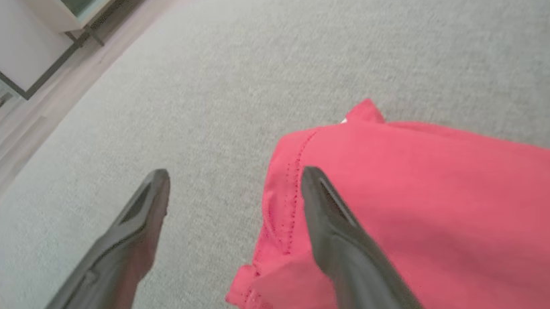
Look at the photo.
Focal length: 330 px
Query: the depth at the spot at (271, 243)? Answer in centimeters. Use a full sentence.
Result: Seen from the camera, the spot at (271, 243) lies at a depth of 14.9 cm.
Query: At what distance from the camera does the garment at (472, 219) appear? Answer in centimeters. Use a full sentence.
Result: The distance between the lens and the garment at (472, 219) is 11.3 cm.
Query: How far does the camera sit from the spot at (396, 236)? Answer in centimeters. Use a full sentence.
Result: The spot at (396, 236) appears at a camera distance of 12.3 cm.
